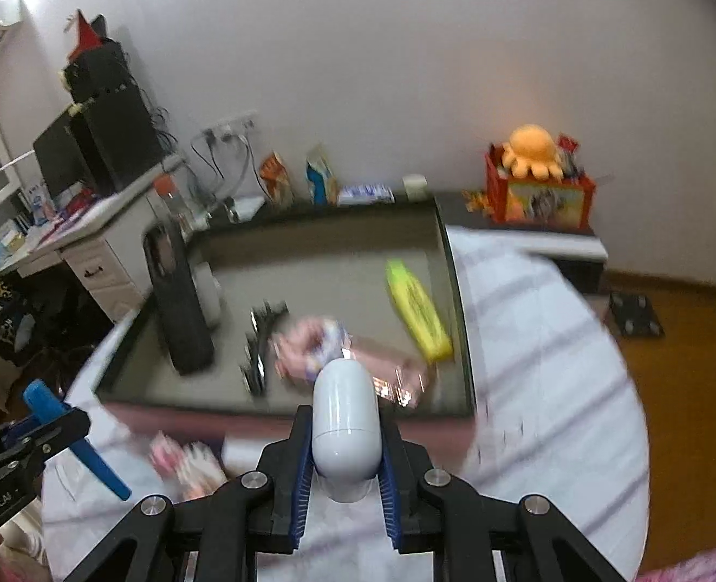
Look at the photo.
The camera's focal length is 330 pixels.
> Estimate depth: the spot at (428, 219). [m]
around 0.331 m
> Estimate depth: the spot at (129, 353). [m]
around 0.247 m
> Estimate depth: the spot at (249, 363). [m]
around 0.254 m
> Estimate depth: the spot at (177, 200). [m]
around 1.021 m
